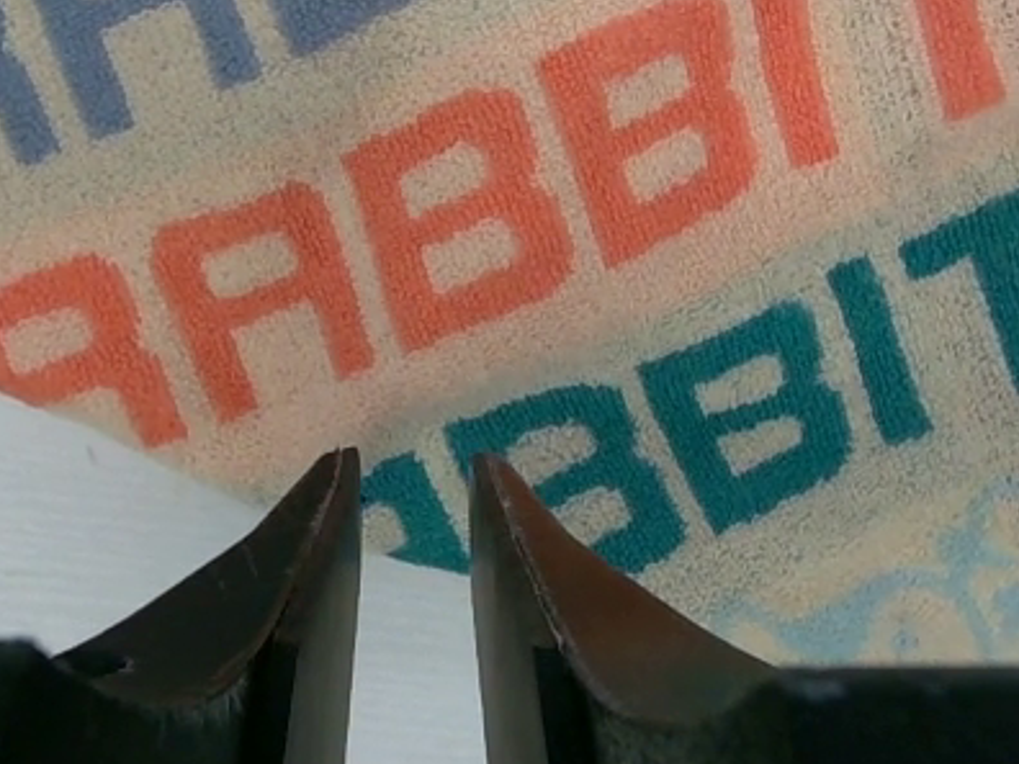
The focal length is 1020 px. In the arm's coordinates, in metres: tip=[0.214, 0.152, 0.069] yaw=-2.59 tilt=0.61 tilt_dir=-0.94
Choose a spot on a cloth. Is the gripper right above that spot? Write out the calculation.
Cloth: pixel (678, 119)
Spot straight below the gripper: (433, 366)
Offset right in the picture ≈ 0.046 m
Offset up in the picture ≈ 0.049 m
Picture right, in the arm's axes = (cos(yaw), sin(yaw)) = (cos(-2.59), sin(-2.59)) = (-0.852, -0.524)
Picture up, in the arm's axes = (-sin(yaw), cos(yaw)) = (0.524, -0.852)
Move = offset right × picture right + offset up × picture up = 0.046 × (-0.852, -0.524) + 0.049 × (0.524, -0.852) = (-0.014, -0.066) m
Goal = tip + move = (0.214, 0.152) + (-0.014, -0.066) = (0.200, 0.086) m
Distance to move = √((-0.014)² + (-0.066)²) = 0.067 m
Lined up (within 0.02 m)? 0.067 ≥ 0.02, so no
